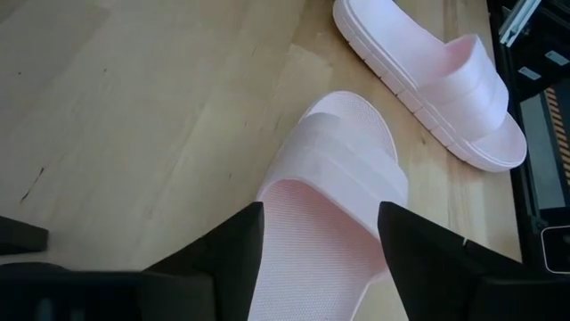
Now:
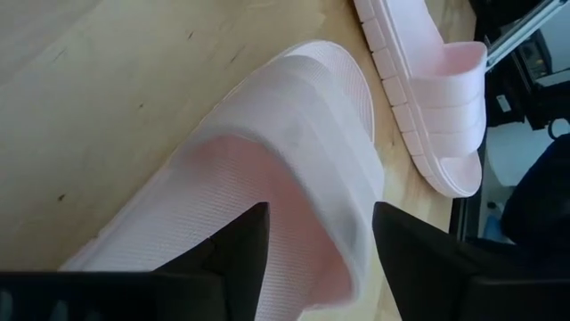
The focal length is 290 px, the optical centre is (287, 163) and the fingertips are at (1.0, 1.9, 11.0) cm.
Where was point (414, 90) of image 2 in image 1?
[424, 95]
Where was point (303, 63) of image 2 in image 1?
[317, 119]
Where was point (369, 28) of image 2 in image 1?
[370, 62]
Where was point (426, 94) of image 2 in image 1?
[435, 95]
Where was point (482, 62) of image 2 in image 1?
[473, 52]
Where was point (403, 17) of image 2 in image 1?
[397, 41]
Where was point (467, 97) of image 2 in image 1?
[470, 86]
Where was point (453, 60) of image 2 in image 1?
[455, 55]
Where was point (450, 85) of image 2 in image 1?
[451, 81]
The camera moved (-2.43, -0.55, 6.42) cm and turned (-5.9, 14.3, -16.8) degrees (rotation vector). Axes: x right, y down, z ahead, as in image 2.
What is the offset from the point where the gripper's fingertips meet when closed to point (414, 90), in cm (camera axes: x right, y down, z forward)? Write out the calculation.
Same point in image 1: (424, 95)
Lens distortion: small
Without the rotation = (424, 95) rotated by (5.9, -14.3, 16.8) degrees = (363, 100)
Parallax in x = 363 - 414 = -51 px
Pixels from centre = 363 - 287 = 76 px
Depth = (focal length * move right - pixels from centre * move ahead) / parallax = (290 * (-2.43) - 76 * 6.42) / (-51) = (-704.7 - 487.92) / (-51) = -1192.62 / (-51) = 23.4 cm
Right of the camera = (x - centre x) * depth / focal length = (414 - 287) * 23.4 / 290 = 10.2 cm
Down from the camera = (y - centre y) * depth / focal length = (90 - 163) * 23.4 / 290 = -5.9 cm
From the fingertips = (right, down, depth) - fingertips = (10.2, -5.9, 23.4) - (1.0, 1.9, 11.0) = (9.2, -7.8, 12.4) cm
Between the fingers? no
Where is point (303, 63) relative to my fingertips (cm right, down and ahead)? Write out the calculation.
Same point in image 1: (317, 119)
Lens distortion: small
Without the rotation = (317, 119) rotated by (5.9, -14.3, 16.8) degrees = (261, 88)
Parallax in x = 261 - 303 = -42 px
Pixels from centre = 261 - 287 = -26 px
Depth = (focal length * move right - pixels from centre * move ahead) / parallax = (290 * (-2.43) - (-26) * 6.42) / (-42) = (-704.7 - (-166.92)) / (-42) = -537.78 / (-42) = 12.8 cm
Right of the camera = (x - centre x) * depth / focal length = (303 - 287) * 12.8 / 290 = 0.7 cm
Down from the camera = (y - centre y) * depth / focal length = (63 - 163) * 12.8 / 290 = -4.4 cm
From the fingertips = (right, down, depth) - fingertips = (0.7, -4.4, 12.8) - (1.0, 1.9, 11.0) = (-0.3, -6.3, 1.8) cm
Between the fingers? no
